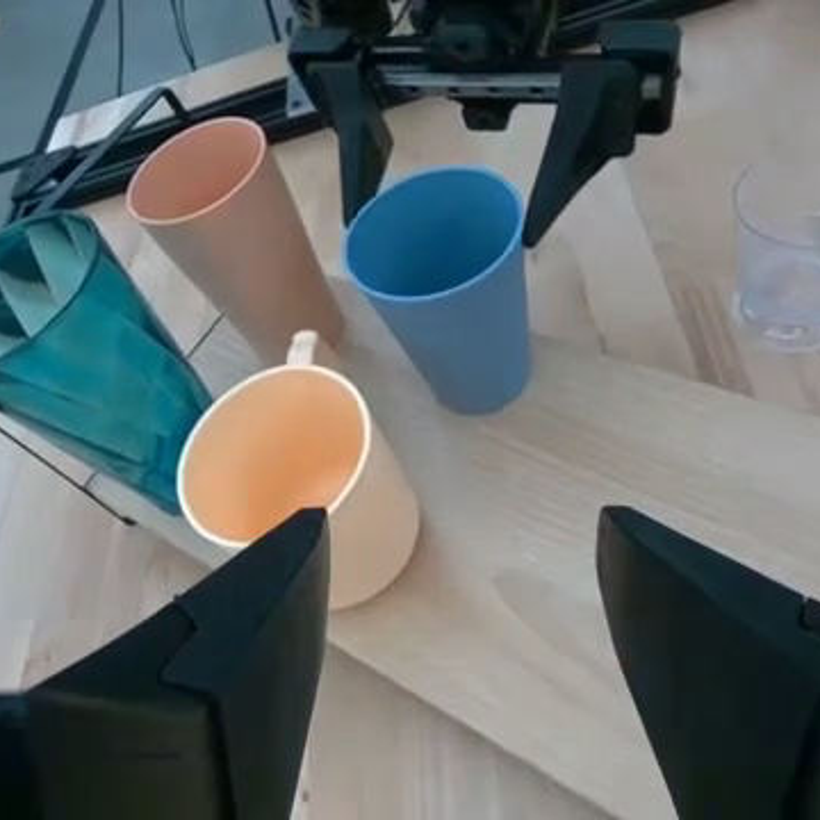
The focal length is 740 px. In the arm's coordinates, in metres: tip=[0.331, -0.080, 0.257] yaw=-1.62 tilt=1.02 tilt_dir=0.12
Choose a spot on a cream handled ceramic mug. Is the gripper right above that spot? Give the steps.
Cream handled ceramic mug: pixel (285, 454)
Going straight down, the gripper lands: below the image
Offset right in the image ≈ -0.111 m
Offset up in the image ≈ 0.143 m
Image right, in the arm's axes = (cos(yaw), sin(yaw)) = (cos(-1.62), sin(-1.62)) = (-0.049, -0.999)
Image up, in the arm's axes = (-sin(yaw), cos(yaw)) = (0.999, -0.049)
Move = offset right * image right + offset up * image up = -0.111 * (-0.049, -0.999) + 0.143 * (0.999, -0.049) = (0.148, 0.104) m
Goal = tip + move = (0.331, -0.080) + (0.148, 0.104) = (0.479, 0.024) m
Distance to move = sqrt(0.148^2 + 0.104^2) = 0.181 m
Lined up (within 0.02 m)? 0.181 >= 0.02, so no
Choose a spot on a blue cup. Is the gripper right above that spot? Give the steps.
Blue cup: pixel (431, 242)
Going straight down, the gripper lands: below the image
Offset right in the image ≈ -0.031 m
Offset up in the image ≈ 0.229 m
Image right, in the arm's axes = (cos(yaw), sin(yaw)) = (cos(-1.62), sin(-1.62)) = (-0.049, -0.999)
Image up, in the arm's axes = (-sin(yaw), cos(yaw)) = (0.999, -0.049)
Move = offset right * image right + offset up * image up = -0.031 * (-0.049, -0.999) + 0.229 * (0.999, -0.049) = (0.230, 0.020) m
Goal = tip + move = (0.331, -0.080) + (0.230, 0.020) = (0.561, -0.060) m
Distance to move = sqrt(0.230^2 + 0.020^2) = 0.231 m
Lined up (within 0.02 m)? 0.231 >= 0.02, so no
